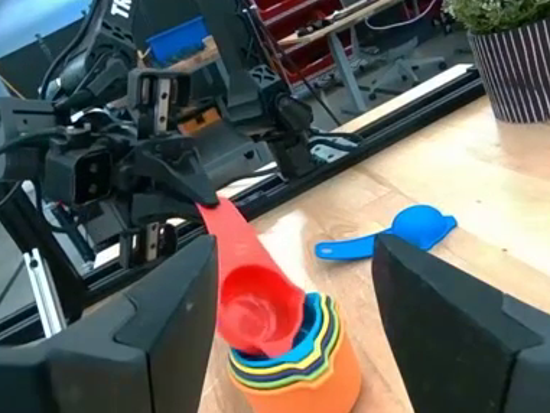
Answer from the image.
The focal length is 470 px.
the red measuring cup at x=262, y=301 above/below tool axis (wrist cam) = 12.4 centimetres down.
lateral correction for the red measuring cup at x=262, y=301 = 0.2 centimetres to the left.
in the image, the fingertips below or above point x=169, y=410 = Above.
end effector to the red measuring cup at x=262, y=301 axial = 15.2 centimetres.
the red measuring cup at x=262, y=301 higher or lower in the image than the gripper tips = Lower.
